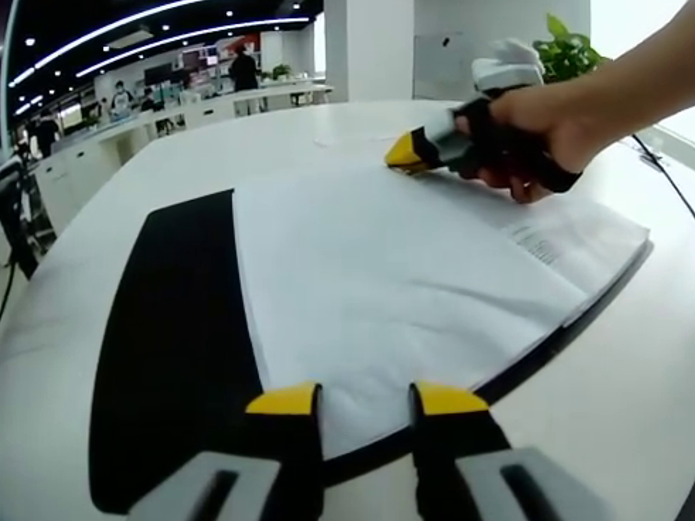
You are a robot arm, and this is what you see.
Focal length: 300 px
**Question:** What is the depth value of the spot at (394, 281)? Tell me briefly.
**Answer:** Looking through the camera, the spot at (394, 281) is about 17.8 cm away.

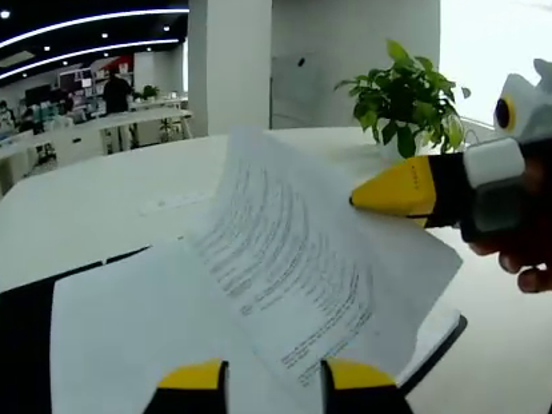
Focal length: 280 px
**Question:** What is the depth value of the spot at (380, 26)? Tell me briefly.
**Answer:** Looking through the camera, the spot at (380, 26) is about 223.9 cm away.

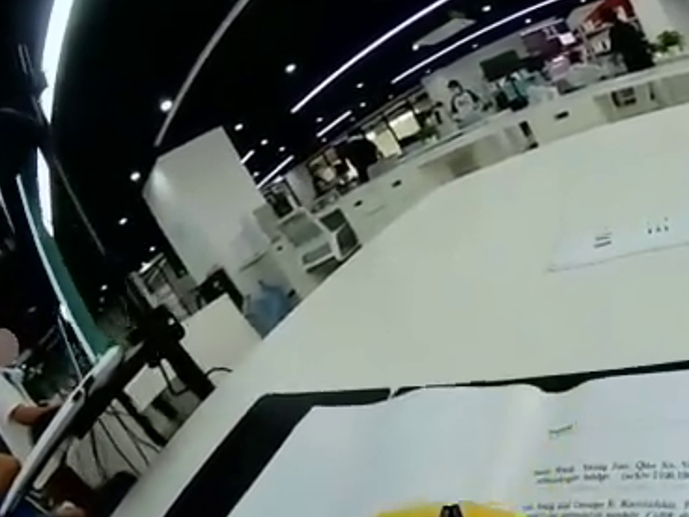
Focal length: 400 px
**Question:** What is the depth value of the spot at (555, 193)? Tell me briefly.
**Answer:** Looking through the camera, the spot at (555, 193) is about 40.9 cm away.

